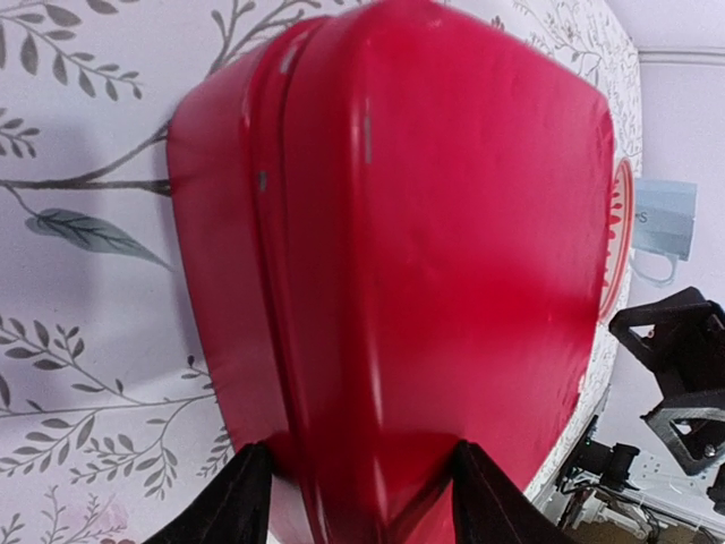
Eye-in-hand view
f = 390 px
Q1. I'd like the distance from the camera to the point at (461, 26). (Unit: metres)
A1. 0.070 metres

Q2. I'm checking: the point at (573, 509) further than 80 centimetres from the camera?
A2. Yes

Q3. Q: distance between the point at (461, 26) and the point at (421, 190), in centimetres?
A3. 4.0 centimetres

